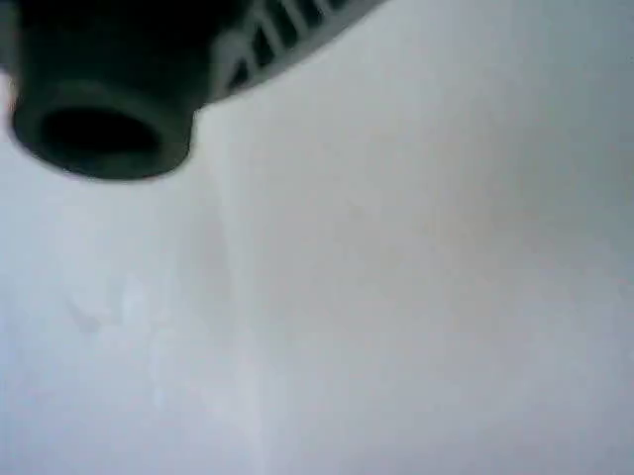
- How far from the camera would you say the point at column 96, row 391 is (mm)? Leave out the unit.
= 227
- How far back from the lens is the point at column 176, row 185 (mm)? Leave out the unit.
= 222
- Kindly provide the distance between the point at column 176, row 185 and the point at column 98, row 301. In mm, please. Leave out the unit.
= 71
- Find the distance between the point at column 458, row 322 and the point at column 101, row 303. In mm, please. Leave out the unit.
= 174
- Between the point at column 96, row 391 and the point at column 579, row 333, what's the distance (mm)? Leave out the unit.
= 231
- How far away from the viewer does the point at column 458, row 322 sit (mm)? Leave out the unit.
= 207
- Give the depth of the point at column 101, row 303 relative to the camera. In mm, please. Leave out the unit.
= 227
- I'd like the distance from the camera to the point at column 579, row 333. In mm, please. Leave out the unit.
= 201
